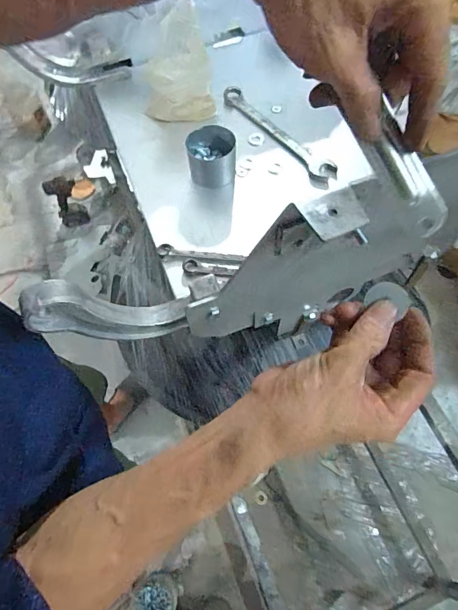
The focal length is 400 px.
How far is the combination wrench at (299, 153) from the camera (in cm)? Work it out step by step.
Edges: (228, 87), (329, 180)
Physical size across the line of sight ≈ 20.0 cm
Size in pixels = √((329 - 228)² + (180 - 87)²) = 137 px
Distance = focal length · physical size / size in pixels = 400 · 20.0 / 137 = 58.4 cm
